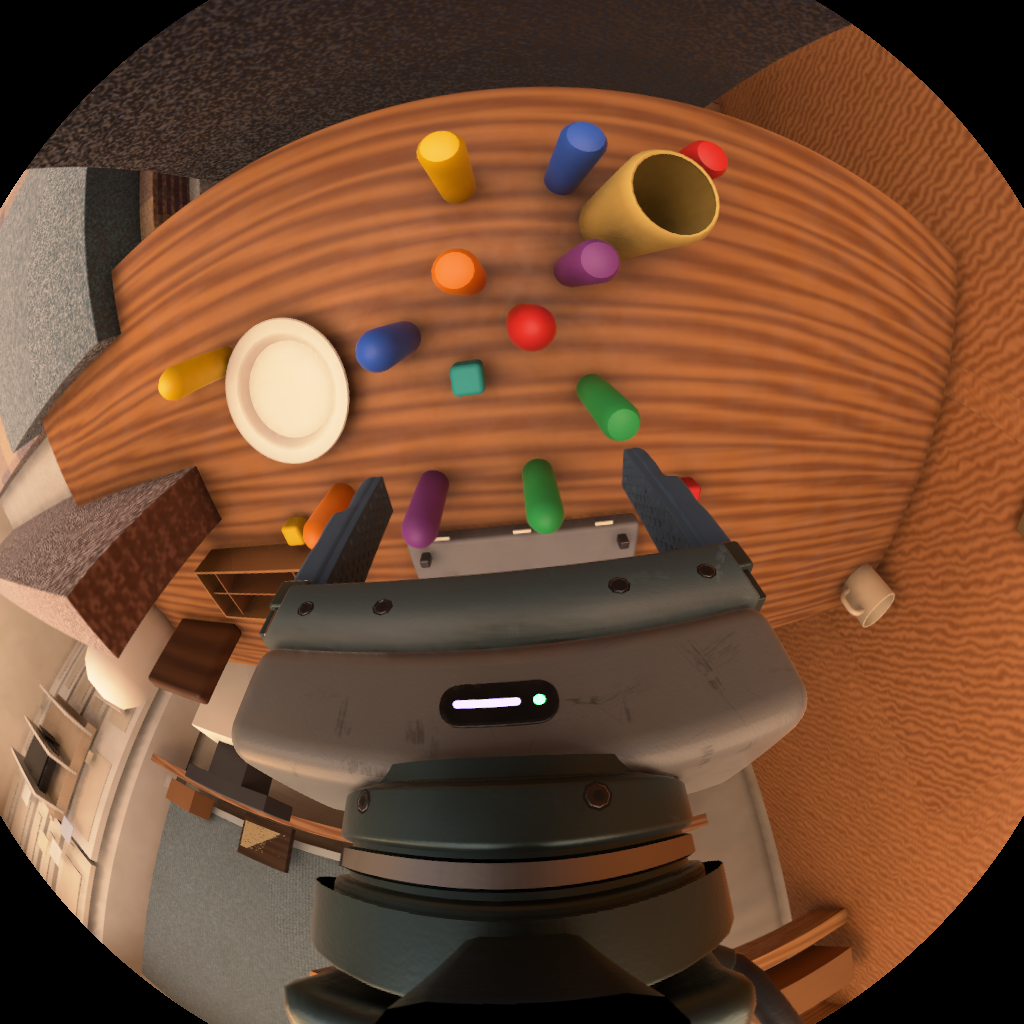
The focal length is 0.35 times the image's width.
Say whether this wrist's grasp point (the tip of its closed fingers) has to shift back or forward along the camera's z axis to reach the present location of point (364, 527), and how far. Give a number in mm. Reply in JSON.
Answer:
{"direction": "back", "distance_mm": 31}

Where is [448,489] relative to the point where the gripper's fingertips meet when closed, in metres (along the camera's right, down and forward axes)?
(-0.056, -0.007, 0.173)

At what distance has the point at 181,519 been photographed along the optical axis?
0.285 m

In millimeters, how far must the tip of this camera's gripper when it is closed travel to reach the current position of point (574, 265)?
130

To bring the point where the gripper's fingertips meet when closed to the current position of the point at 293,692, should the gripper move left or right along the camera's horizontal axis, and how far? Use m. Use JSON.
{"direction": "left", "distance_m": 0.037}

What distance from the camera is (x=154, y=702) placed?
3.829 ft

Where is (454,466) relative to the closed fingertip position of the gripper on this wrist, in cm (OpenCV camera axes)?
(-5.0, -2.8, 16.7)

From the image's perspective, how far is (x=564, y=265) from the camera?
0.628 ft

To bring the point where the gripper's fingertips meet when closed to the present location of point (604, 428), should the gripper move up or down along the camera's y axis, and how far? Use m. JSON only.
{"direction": "up", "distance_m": 0.039}

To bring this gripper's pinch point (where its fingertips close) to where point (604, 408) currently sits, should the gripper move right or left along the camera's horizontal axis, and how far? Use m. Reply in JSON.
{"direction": "right", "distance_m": 0.063}

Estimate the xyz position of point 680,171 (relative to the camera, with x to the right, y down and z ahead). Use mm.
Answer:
(97, -196, 123)

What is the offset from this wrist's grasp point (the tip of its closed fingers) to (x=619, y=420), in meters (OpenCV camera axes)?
(0.071, -0.042, 0.049)

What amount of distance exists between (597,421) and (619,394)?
26 millimetres

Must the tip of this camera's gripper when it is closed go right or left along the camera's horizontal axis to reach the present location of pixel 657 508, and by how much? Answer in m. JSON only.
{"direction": "right", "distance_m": 0.056}

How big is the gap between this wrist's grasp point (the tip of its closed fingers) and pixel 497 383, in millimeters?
156

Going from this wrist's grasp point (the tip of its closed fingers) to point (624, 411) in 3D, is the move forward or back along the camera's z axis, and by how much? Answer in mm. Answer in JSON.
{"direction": "forward", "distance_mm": 47}

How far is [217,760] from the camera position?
0.479m

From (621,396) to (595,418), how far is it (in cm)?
2.4

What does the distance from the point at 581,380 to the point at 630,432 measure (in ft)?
0.293

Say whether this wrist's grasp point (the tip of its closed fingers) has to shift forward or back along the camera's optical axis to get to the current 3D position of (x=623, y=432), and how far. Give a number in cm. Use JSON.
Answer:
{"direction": "forward", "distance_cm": 5.4}
